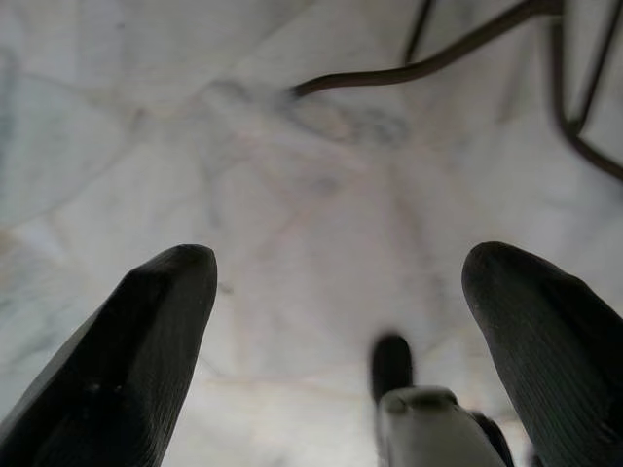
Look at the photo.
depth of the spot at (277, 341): The spot at (277, 341) appears at a camera distance of 67.6 cm.
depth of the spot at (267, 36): The camera depth at the spot at (267, 36) is 79.6 cm.
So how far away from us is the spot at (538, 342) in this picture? The distance between the lens and the spot at (538, 342) is 7.2 cm.
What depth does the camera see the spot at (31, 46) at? The camera sees the spot at (31, 46) at a depth of 84.4 cm.
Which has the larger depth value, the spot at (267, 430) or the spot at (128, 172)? Ranking the spot at (267, 430) and the spot at (128, 172) by depth, the farther comes out as the spot at (128, 172).
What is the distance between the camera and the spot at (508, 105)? The spot at (508, 105) sits 74.7 cm from the camera.
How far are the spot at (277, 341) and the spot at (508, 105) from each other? The distance of the spot at (277, 341) from the spot at (508, 105) is about 60.7 cm.
